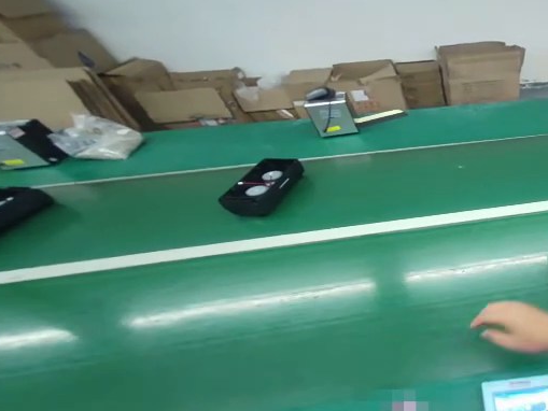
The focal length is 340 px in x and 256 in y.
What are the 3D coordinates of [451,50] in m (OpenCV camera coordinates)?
(1.128, -1.553, 2.361)

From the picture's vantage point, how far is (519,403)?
348mm

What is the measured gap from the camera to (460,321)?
543 mm

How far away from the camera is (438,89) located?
9.193 ft

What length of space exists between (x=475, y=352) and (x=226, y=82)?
11.823 feet

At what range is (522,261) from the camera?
1.856ft

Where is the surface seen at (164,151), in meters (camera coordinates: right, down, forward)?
(-0.332, -0.248, 1.633)

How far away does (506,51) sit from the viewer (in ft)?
7.317

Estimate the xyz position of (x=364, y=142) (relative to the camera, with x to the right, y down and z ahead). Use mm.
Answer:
(259, -287, 1228)

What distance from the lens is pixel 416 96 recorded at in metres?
3.033

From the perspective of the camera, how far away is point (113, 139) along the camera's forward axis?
5.396 ft

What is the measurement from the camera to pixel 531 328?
12.99 inches

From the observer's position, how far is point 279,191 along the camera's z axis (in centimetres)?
100.5
